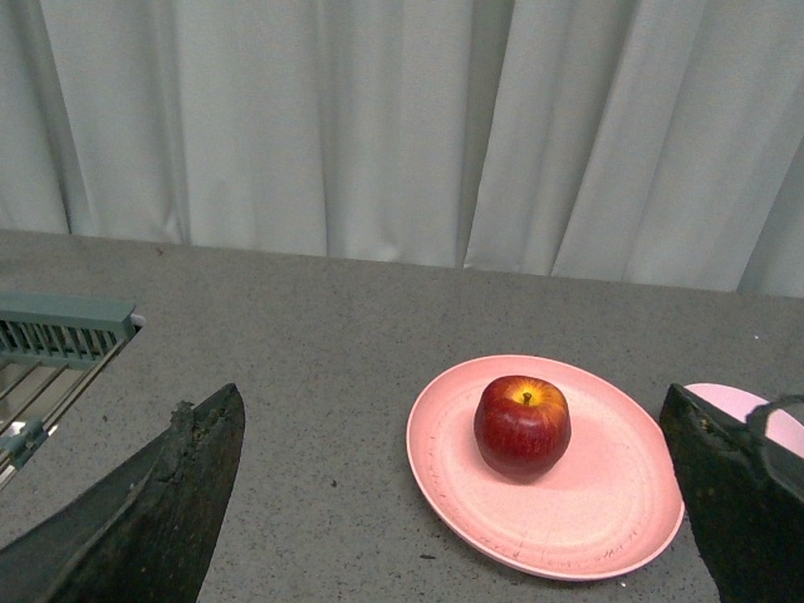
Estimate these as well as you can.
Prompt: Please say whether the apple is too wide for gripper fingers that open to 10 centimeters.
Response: Nope.

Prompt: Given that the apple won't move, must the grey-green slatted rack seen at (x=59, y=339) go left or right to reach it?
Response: Right.

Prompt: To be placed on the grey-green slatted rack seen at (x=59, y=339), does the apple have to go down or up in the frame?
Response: Up.

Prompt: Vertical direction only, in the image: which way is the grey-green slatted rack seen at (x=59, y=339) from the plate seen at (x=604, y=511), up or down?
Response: Up.

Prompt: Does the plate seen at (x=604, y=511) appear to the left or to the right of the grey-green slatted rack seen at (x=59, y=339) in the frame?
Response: Right.

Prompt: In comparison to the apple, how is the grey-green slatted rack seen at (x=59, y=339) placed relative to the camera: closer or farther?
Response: Farther.

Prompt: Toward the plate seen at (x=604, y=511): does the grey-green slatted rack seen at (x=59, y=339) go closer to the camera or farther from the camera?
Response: Closer.

